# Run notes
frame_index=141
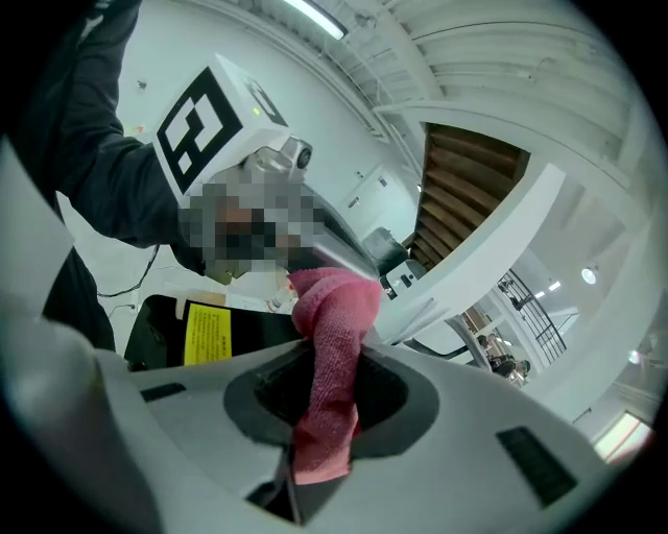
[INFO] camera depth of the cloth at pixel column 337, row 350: 0.3 feet
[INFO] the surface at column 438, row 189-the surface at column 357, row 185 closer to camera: the surface at column 438, row 189
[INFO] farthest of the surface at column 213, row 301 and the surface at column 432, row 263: the surface at column 432, row 263
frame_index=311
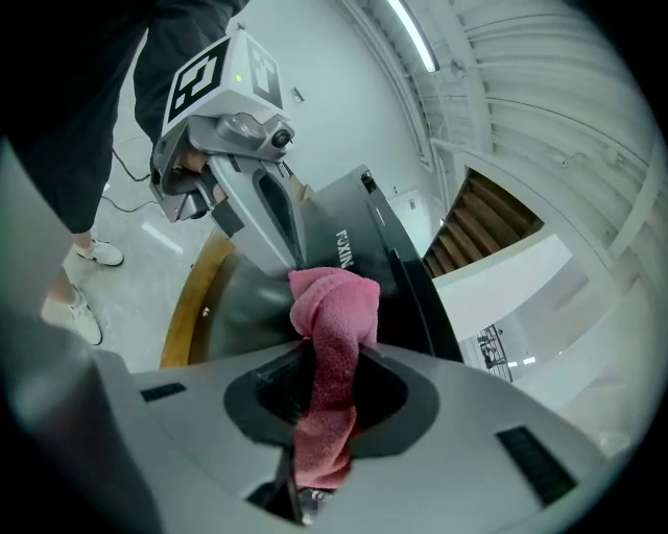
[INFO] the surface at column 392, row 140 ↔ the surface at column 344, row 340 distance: 12.0 feet
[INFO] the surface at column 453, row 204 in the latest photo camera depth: 6.9 feet
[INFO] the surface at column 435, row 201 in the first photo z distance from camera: 7.0 feet
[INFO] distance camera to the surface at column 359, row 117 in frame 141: 7.3 feet
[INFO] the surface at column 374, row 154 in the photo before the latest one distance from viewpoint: 9.3 feet
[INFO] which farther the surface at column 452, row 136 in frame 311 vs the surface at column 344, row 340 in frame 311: the surface at column 452, row 136 in frame 311
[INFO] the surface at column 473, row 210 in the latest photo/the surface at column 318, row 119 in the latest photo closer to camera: the surface at column 473, row 210 in the latest photo
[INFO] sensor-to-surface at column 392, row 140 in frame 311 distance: 8.3 feet
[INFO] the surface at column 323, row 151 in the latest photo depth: 8.9 feet
